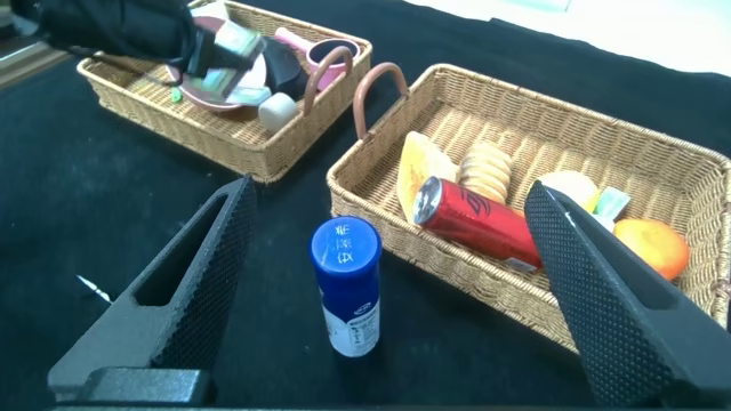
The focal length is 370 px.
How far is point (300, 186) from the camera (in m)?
0.51
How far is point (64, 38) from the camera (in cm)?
30.1
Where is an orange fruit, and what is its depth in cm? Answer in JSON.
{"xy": [648, 235], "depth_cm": 38.3}
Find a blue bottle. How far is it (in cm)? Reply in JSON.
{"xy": [346, 239], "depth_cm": 25.2}
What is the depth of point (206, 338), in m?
0.09
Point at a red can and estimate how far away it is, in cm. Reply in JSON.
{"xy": [455, 212], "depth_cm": 35.8}
